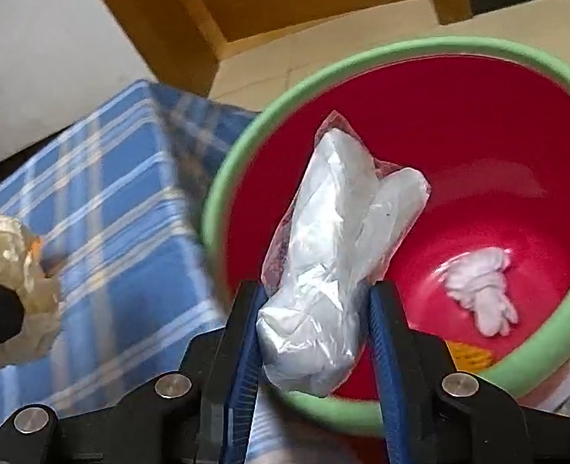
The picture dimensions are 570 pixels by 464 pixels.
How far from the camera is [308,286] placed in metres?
0.114

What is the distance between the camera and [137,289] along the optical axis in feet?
0.846

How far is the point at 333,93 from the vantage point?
32.4cm

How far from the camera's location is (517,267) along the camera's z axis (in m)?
0.418

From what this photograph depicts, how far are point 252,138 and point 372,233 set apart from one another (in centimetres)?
20.8

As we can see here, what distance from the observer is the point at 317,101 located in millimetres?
325

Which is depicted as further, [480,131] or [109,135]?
[109,135]

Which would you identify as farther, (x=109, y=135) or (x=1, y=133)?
(x=1, y=133)

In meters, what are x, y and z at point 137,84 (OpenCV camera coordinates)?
(-0.152, -0.145, 0.453)

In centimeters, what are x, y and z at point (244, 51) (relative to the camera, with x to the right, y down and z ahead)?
(-15.4, -64.8, 164.0)

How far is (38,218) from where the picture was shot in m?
0.370

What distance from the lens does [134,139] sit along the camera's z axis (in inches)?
14.73

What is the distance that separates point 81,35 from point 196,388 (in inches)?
61.11

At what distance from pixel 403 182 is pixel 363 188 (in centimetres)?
1.5

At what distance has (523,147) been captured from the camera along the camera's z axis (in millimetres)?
308

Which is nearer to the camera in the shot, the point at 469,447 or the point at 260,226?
the point at 469,447

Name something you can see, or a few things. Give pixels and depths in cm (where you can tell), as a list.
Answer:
- scrunched clear plastic bag (333,254)
- small white wad (483,288): 40.6 cm

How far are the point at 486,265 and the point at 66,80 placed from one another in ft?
5.062
